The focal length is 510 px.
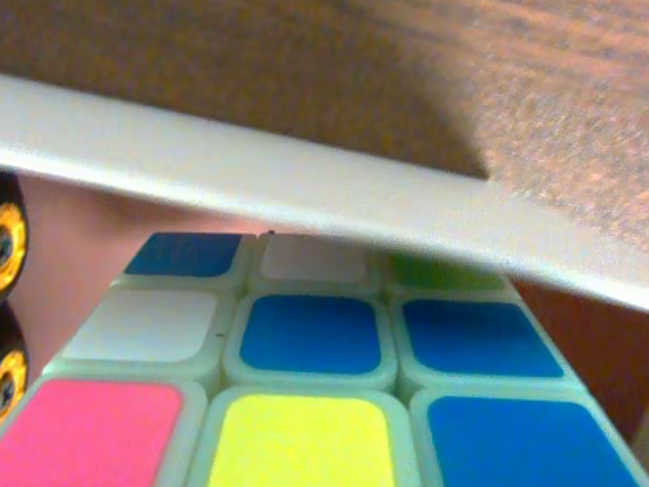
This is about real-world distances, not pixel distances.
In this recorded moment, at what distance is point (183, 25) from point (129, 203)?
0.164ft

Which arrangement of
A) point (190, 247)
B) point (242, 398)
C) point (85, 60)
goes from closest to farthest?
point (242, 398) < point (190, 247) < point (85, 60)

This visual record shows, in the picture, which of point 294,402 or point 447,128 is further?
point 447,128

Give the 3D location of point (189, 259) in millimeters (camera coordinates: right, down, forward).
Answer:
(-26, 3, 96)

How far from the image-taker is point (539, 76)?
13.9 cm

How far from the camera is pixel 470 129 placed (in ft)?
0.464

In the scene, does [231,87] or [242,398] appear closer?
[242,398]

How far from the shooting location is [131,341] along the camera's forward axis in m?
0.073

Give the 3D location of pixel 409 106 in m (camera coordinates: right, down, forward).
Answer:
(0.023, -0.037, 0.139)

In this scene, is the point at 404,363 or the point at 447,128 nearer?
the point at 404,363

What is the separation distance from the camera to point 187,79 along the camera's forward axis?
133mm

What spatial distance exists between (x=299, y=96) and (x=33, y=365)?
0.114 m

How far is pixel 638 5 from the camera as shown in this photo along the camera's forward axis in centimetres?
13.6

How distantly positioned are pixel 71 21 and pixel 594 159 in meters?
0.146

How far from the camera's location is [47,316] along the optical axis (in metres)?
0.148

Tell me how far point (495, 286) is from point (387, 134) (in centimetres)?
6.1

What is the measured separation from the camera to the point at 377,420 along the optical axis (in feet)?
0.207

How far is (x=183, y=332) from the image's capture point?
0.076 meters

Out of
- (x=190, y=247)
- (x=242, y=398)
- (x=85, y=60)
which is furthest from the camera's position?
(x=85, y=60)

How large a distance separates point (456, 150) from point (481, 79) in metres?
0.019

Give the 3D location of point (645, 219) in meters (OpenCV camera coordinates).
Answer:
(0.091, -0.007, 0.151)

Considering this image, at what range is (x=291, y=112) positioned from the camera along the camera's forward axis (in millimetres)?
137

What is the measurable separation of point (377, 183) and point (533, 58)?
0.062 m
